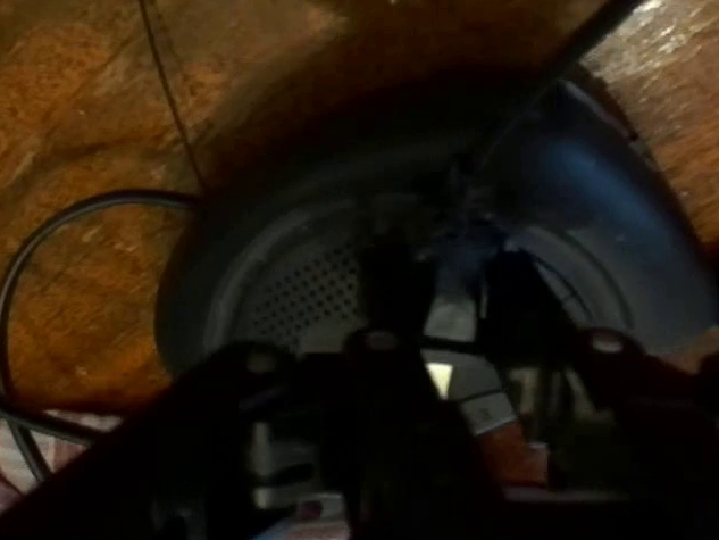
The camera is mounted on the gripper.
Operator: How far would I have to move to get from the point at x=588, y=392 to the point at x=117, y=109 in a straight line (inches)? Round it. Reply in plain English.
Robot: Measured in 3D, the distance from the point at x=588, y=392 to the point at x=117, y=109 is 6 inches.
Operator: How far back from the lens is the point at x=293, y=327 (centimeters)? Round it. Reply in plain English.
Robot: Looking through the camera, the point at x=293, y=327 is about 20 centimeters away.
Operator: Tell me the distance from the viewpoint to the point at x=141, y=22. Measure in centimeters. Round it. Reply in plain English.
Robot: The distance from the camera to the point at x=141, y=22 is 20 centimeters.
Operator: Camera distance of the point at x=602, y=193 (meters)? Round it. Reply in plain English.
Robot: The point at x=602, y=193 sits 0.18 meters from the camera.
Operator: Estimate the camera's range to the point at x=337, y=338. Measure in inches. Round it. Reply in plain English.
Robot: The depth of the point at x=337, y=338 is 8 inches.
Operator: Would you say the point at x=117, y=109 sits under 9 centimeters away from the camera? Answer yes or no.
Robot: no
